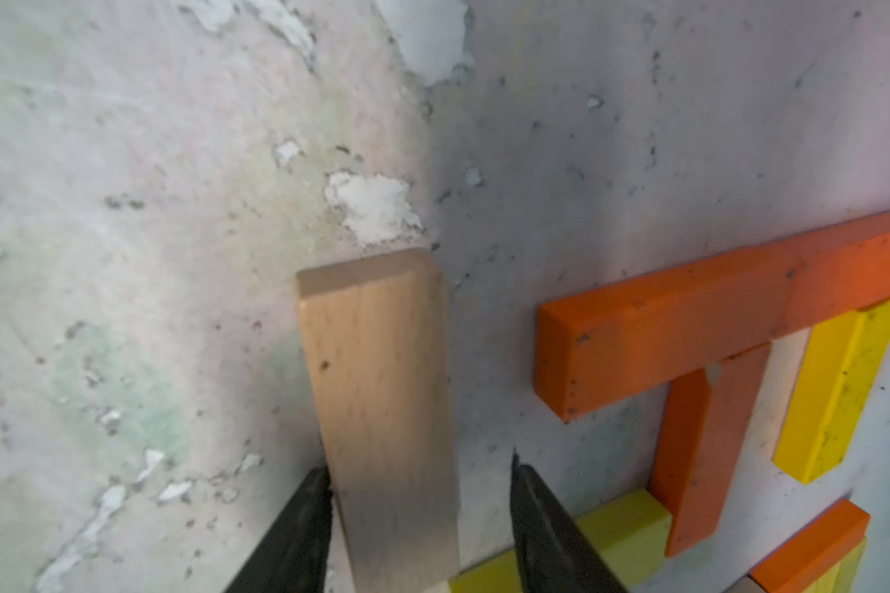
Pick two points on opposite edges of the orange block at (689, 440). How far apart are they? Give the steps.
Actual size: about 3.2 cm
Edges: (660, 432), (739, 456)
Size in pixels = sqrt((739 - 660)^2 + (456 - 432)^2) = 83 px
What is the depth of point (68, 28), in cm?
5.9
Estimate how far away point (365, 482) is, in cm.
8.5
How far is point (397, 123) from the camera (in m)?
0.081
